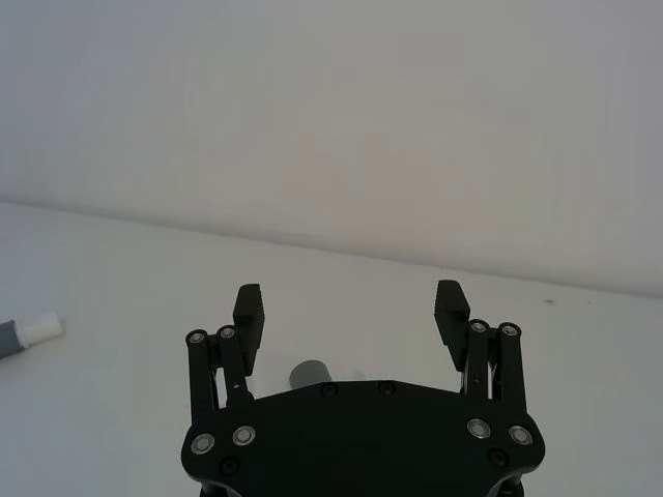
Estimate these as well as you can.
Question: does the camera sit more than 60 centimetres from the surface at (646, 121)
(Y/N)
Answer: N.

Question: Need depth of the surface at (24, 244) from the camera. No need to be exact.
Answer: 44 centimetres.

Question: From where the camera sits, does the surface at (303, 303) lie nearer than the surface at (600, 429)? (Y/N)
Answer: N.

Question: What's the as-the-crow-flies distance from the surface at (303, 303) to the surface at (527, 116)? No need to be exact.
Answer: 26 centimetres.

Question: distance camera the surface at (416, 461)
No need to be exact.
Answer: 9 centimetres.

